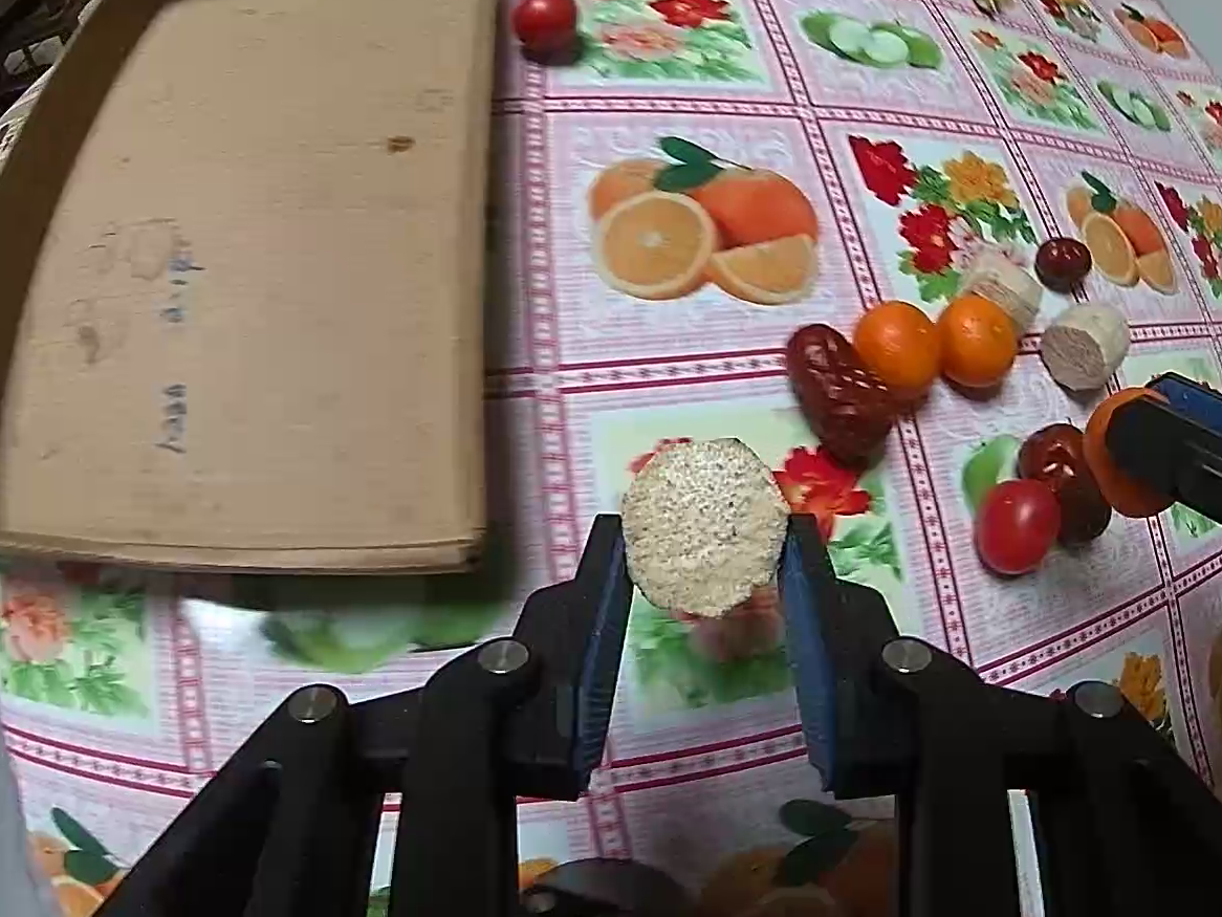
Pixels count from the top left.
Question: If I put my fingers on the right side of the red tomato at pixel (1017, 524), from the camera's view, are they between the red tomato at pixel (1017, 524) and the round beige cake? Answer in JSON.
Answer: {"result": "no"}

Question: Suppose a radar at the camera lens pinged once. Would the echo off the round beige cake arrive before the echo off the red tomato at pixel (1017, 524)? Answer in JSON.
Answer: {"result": "yes"}

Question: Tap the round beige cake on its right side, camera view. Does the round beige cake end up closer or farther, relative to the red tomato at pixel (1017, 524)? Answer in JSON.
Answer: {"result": "farther"}

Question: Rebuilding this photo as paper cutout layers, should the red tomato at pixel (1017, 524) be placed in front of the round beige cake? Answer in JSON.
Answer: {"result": "no"}

